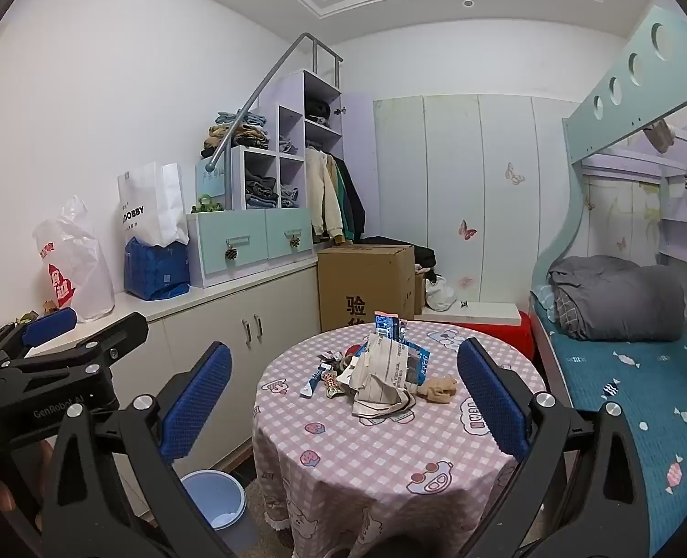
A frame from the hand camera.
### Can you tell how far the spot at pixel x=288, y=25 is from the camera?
Roughly 1.53 metres.

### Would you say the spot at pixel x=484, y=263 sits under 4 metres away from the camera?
yes

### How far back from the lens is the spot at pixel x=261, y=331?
1.14 metres.

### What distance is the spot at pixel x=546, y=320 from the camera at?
1.29 metres from the camera.

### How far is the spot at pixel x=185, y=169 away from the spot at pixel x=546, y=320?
Estimated: 2.14 metres.

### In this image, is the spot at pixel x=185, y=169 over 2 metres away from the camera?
no

